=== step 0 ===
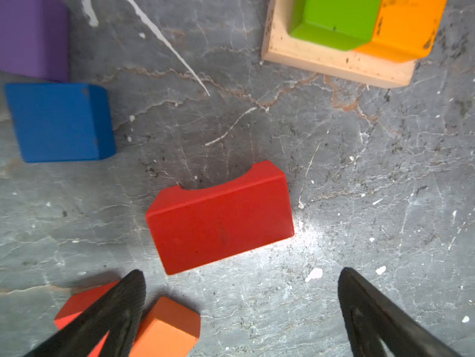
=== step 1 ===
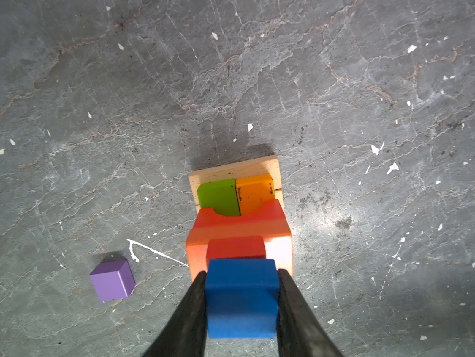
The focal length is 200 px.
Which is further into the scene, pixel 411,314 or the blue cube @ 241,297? Pixel 411,314
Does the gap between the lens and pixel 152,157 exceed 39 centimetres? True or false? False
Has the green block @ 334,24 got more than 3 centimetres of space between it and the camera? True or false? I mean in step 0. True
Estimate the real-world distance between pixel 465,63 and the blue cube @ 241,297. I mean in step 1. Roughly 23.3 centimetres
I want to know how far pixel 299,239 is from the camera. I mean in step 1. Roughly 19.8 centimetres
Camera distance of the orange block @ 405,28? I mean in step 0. Roughly 7.6 centimetres
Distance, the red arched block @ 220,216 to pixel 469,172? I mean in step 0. Roughly 17.5 centimetres
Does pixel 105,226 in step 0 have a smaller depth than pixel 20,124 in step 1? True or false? True
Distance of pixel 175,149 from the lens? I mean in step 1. Roughly 17.3 centimetres
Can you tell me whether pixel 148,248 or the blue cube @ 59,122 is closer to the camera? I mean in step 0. The blue cube @ 59,122
